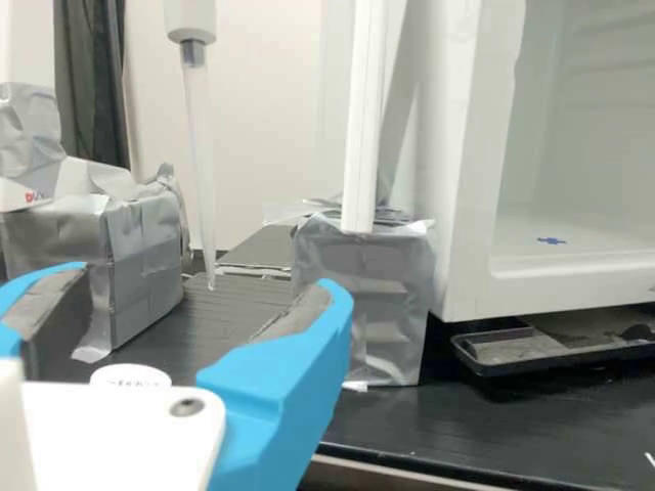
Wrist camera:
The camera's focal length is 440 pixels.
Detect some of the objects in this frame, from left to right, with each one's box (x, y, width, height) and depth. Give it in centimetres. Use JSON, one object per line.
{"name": "silver taped box", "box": [0, 181, 183, 181], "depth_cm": 36.1}
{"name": "dark curtain", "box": [54, 0, 75, 169], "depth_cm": 113.3}
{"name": "white pipette", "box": [164, 0, 52, 289], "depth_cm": 28.6}
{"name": "silver taped box", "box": [292, 213, 143, 173], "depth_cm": 29.3}
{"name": "white open cabinet", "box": [318, 0, 337, 321], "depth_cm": 62.5}
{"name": "black plastic tray", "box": [451, 324, 204, 53], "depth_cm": 32.4}

